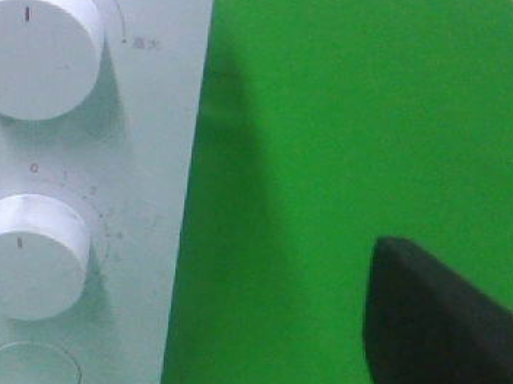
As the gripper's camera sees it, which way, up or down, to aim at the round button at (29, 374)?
down
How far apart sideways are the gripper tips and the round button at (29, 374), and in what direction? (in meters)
left by 0.042 m
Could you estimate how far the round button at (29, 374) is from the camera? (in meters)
roughly 0.255 m
